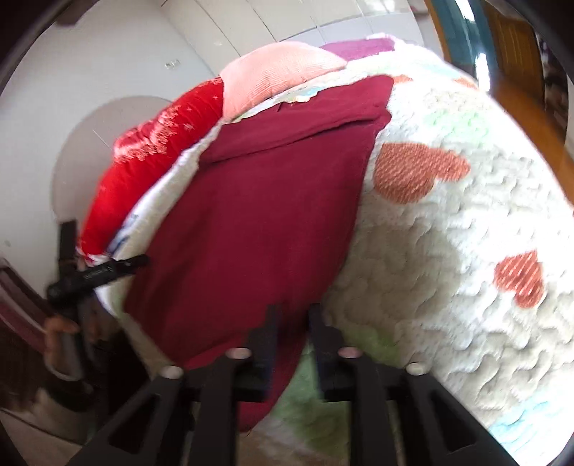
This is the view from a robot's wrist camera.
From where the camera is, is the pale pink ribbed pillow at (280, 75) the more distant one compared to point (408, 100)? (yes/no) Answer: Yes.
What's the distance between point (163, 151) and the pale pink ribbed pillow at (280, 75), in m? Answer: 0.445 m.
What's the depth to point (248, 351), in m? Answer: 0.081 m.
How far does point (387, 200) sit from point (155, 109), in m? Answer: 2.046 m.
How much distance separates the camera from point (346, 167), in m? Answer: 0.191 m.
What's the depth to point (376, 371), in m? Answer: 0.066 m.
